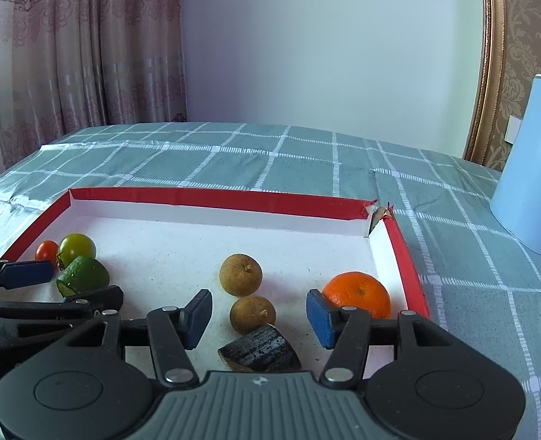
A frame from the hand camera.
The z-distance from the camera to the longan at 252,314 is 147 mm.
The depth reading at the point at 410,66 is 747 mm.
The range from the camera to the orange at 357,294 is 148 mm.
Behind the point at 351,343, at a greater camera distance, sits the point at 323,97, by 889 mm.
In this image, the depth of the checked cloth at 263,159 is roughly 386 mm.
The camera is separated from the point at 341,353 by 66 mm.
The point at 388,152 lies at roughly 456 mm from the camera.
